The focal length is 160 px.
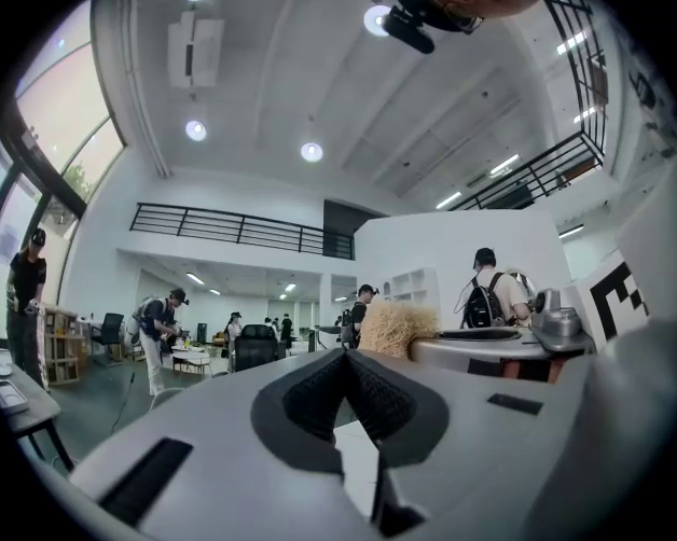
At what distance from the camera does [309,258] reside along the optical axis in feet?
13.073

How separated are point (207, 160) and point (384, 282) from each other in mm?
5542

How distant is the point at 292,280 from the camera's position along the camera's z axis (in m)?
4.376

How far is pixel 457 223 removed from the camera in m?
1.966

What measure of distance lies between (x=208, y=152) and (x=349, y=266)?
16.708 feet

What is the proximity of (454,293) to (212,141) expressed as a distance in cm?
613.7

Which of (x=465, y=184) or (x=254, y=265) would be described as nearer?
(x=254, y=265)

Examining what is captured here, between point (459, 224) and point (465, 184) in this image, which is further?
point (465, 184)

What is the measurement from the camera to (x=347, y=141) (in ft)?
12.328

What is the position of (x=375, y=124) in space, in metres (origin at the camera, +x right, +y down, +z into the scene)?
(0.963, -3.863, 3.363)

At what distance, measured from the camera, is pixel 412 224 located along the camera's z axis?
2.745 metres

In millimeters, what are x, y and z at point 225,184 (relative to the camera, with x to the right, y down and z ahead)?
(-2972, -2245, 3502)

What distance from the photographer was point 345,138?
3.662 metres

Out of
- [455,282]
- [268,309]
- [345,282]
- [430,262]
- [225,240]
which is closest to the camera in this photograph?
[455,282]

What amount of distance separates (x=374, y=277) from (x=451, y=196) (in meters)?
5.207

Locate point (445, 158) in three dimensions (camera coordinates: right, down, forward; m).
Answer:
(3.526, -3.694, 4.132)

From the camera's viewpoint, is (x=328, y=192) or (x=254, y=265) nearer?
(x=254, y=265)

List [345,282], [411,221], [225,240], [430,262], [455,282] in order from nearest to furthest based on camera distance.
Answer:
[455,282] < [430,262] < [411,221] < [225,240] < [345,282]

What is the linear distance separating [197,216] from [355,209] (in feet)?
14.797

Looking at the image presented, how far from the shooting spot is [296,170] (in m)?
4.317

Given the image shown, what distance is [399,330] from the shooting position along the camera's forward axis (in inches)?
4.78

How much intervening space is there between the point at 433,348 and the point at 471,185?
7650 mm

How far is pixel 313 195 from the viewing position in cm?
462.0
